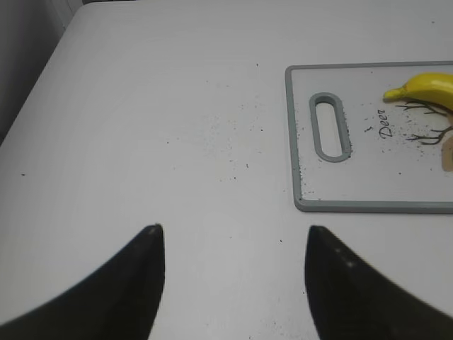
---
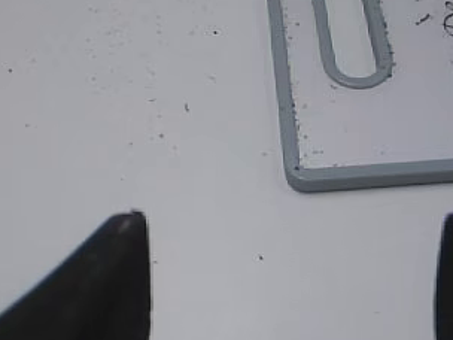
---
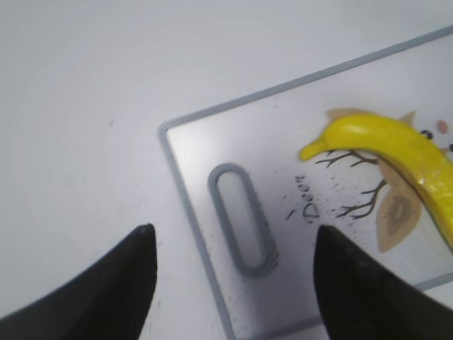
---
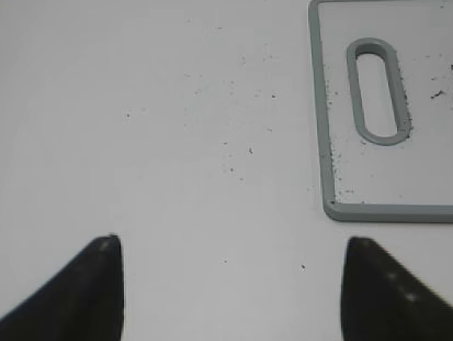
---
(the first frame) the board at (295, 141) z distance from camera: 42.1 centimetres
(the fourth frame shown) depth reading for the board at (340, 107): 42.2 centimetres
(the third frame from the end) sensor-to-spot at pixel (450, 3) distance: 43.3 centimetres
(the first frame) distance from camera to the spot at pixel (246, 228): 35.9 centimetres
